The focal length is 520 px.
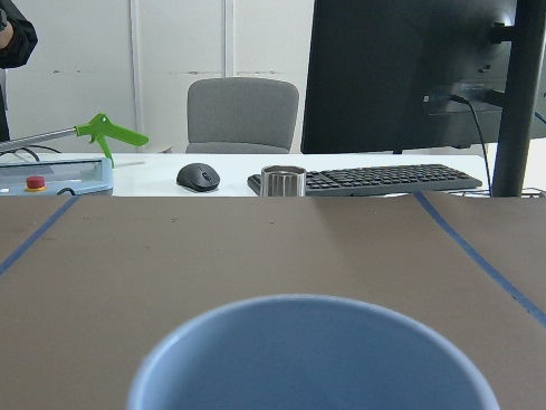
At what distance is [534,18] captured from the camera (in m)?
0.646

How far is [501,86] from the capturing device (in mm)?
749

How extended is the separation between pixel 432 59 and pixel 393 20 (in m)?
0.081

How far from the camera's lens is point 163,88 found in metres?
2.407

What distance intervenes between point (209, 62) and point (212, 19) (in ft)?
0.609

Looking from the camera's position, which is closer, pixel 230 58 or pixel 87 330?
pixel 87 330

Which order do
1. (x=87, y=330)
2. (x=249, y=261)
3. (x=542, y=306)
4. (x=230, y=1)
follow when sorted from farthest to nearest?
(x=230, y=1)
(x=249, y=261)
(x=542, y=306)
(x=87, y=330)

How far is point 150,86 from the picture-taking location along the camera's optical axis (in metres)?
2.398

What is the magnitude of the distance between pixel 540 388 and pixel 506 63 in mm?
570

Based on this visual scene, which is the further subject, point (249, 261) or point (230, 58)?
point (230, 58)

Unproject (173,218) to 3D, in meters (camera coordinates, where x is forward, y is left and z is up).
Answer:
(0.532, 0.103, -0.014)

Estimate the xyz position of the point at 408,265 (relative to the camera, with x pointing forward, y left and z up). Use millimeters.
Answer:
(437, -113, -51)

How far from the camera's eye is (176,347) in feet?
0.545

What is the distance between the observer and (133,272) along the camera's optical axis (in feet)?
1.341

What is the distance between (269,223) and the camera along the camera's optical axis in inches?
20.63

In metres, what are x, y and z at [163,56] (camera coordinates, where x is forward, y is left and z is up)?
(2.364, 0.503, 0.683)

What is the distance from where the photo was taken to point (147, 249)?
0.453 m

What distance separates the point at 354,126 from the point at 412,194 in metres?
0.124

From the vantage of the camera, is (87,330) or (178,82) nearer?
(87,330)

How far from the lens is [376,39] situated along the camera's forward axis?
649 mm

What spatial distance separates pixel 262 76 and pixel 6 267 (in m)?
2.131

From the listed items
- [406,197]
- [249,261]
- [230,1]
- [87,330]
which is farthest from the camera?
[230,1]

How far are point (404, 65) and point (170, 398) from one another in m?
0.603
